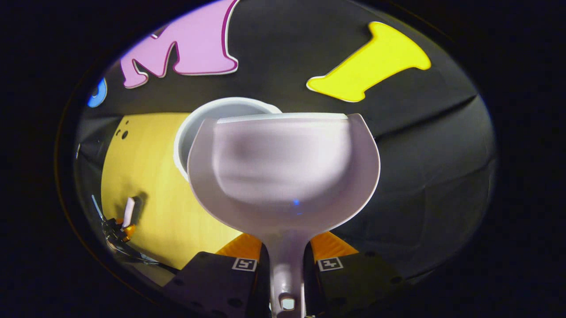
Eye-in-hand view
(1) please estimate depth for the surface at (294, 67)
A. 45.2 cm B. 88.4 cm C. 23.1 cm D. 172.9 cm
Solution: C. 23.1 cm
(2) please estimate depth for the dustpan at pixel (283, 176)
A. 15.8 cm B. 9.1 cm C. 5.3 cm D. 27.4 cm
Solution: A. 15.8 cm
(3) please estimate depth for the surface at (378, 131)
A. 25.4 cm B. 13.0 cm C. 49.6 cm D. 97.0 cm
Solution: C. 49.6 cm
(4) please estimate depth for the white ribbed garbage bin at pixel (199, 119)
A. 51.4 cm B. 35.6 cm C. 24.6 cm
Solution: C. 24.6 cm
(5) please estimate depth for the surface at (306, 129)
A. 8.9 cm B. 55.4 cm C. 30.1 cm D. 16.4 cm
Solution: D. 16.4 cm
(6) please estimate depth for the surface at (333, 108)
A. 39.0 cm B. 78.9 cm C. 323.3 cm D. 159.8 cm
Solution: A. 39.0 cm
